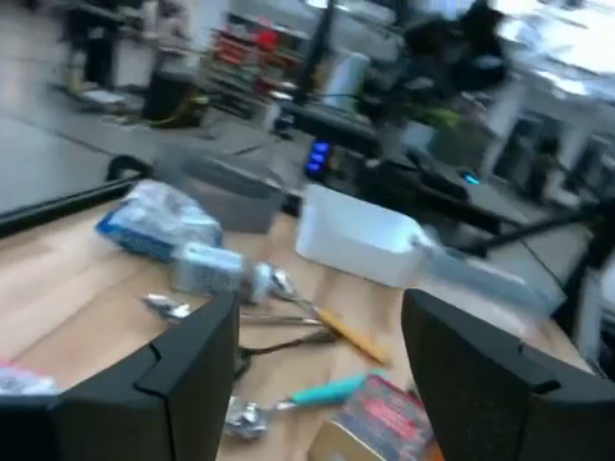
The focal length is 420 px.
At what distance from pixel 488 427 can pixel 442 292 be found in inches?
24.73

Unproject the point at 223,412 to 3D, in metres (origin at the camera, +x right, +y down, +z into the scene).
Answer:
(-0.018, 0.039, 0.088)

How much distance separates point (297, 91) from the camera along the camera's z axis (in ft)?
4.169

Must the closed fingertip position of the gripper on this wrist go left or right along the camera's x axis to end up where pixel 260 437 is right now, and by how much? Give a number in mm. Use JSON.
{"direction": "left", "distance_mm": 39}

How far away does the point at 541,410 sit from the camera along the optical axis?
0.058m

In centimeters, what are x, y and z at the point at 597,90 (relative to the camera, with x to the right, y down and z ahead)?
(280.9, -136.1, 415.7)

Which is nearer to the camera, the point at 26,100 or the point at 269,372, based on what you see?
the point at 269,372

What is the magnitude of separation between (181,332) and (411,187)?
71.6cm

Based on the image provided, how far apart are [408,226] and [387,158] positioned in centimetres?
13.5

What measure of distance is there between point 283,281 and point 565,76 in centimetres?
477.4

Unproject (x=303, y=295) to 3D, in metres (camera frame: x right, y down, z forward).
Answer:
(-0.007, 0.081, 0.523)

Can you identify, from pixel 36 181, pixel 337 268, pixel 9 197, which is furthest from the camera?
pixel 36 181

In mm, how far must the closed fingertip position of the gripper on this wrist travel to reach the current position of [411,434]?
237

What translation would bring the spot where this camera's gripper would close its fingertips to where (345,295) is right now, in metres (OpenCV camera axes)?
(0.046, 0.067, 0.452)

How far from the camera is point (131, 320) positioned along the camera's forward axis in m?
0.368

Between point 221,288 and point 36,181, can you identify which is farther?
point 36,181

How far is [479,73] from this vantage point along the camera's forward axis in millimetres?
520

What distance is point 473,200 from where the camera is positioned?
1207 millimetres

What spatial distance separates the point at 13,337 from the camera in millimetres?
305

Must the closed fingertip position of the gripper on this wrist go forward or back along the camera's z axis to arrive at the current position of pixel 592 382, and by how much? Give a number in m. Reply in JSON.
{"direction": "back", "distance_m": 0.047}

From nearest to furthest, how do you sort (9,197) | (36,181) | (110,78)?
(9,197) → (36,181) → (110,78)

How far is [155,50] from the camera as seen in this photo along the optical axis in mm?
4414

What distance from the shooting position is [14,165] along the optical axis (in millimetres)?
2585

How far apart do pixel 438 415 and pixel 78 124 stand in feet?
14.232

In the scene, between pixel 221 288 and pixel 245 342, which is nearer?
pixel 245 342

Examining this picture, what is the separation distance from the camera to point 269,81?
16.044ft

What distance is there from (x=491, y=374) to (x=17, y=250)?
46.5 centimetres
